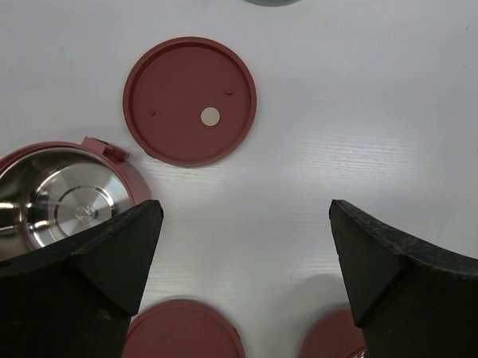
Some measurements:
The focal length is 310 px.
> If the dark-red round lid at pixel column 333, row 338 moves right, does it get farther from the gripper?
Yes.
> Which side of the jaws is the red lid at pixel column 190, row 95 on in the picture, left or right?
left
> Relative to the photo, should the red lid at pixel column 190, row 95 be pushed down or up so it arrives at the dark-red round lid at pixel column 333, row 338?
down
